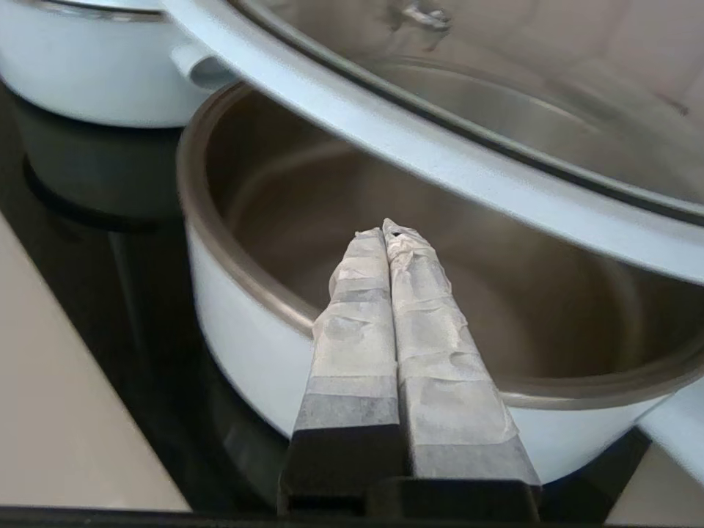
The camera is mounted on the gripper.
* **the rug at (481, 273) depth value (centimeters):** No rug in this image
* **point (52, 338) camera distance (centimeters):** 28.2
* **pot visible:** Yes
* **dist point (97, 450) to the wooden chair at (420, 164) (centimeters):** No wooden chair in view
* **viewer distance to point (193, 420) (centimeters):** 25.5
